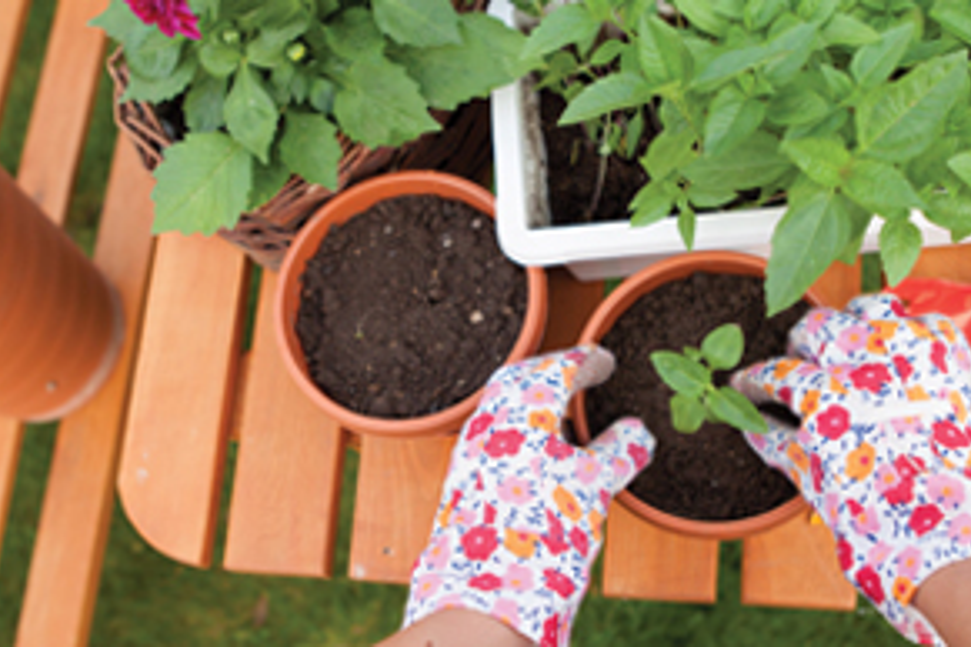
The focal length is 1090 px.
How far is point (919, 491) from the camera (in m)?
0.575
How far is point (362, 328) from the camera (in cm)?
65.3
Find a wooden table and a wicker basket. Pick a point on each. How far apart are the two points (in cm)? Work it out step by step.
Wooden table: at (779, 565), depth ≈ 67.3 cm
Wicker basket: at (301, 195), depth ≈ 63.5 cm
Difference in the image plane ≈ 36.3 cm
Depth difference = 67.3 - 63.5 = 3.8 cm
Distance = √(difference in the image plane² + depth difference²) = √(36.3² + 3.8²) = 36.5 cm
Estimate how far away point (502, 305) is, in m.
0.648
